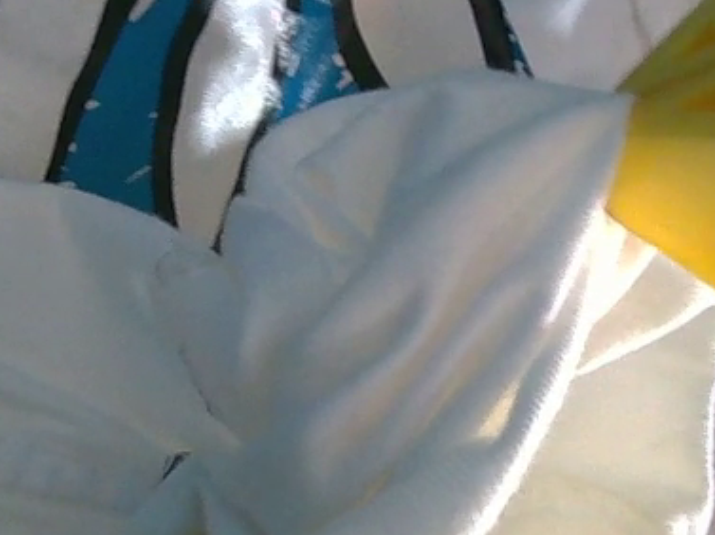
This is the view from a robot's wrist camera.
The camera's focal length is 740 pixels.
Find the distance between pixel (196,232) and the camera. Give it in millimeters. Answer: Estimated at 175 mm.
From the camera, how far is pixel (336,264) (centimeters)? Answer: It's roughly 8.7 cm from the lens.
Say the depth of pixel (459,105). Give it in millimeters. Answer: Roughly 91 mm from the viewpoint.
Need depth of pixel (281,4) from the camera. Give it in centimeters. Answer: About 15.8 cm.
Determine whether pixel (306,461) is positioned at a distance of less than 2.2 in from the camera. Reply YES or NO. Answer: NO
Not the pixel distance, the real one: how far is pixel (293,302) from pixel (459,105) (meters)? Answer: Approximately 0.031 m.
